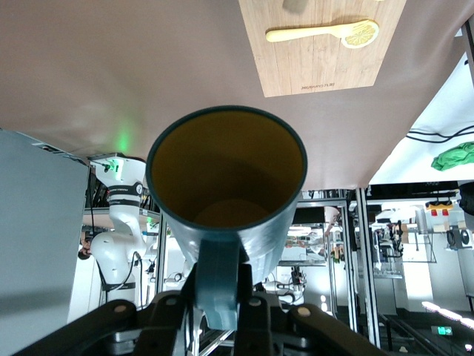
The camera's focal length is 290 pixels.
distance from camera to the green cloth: 102.2 centimetres
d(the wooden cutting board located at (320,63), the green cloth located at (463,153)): 81.5 centimetres
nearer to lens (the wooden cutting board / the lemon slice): The lemon slice
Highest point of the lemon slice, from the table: 2.0 centimetres
